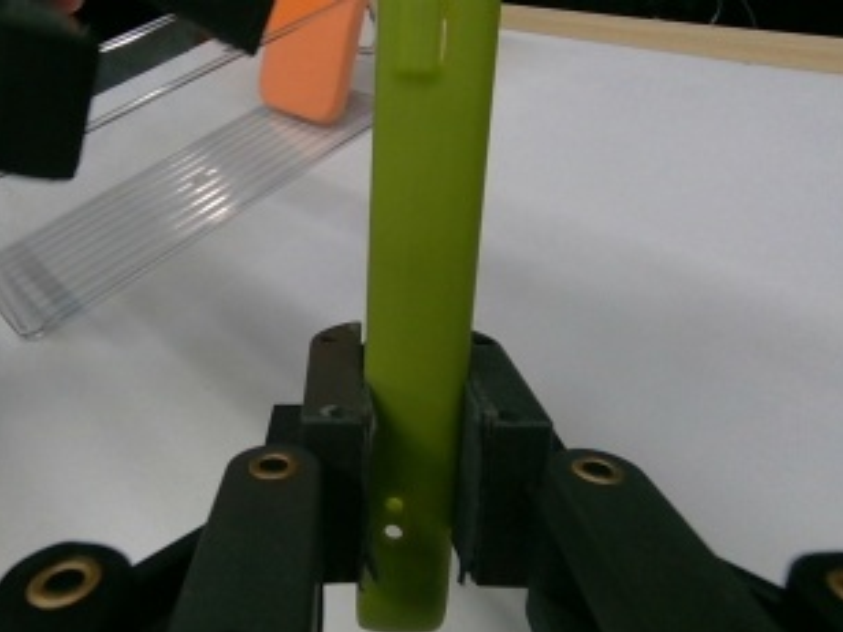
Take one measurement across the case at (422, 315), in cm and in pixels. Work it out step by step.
Physical span ≈ 1.4 cm
Edges: (368, 313), (472, 318)
Apparent span = √((472 - 368)² + (318 - 313)²) = 104 px
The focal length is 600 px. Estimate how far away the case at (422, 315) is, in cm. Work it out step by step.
Distance = focal length · physical span / apparent span = 600 · 1.4 / 104 = 8.1 cm
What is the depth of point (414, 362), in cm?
8.1
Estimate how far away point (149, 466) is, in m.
0.21
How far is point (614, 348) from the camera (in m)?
0.20
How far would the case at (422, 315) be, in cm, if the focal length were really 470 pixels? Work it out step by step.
Distance = focal length · physical span / apparent span = 470 · 1.4 / 104 = 6.3 cm
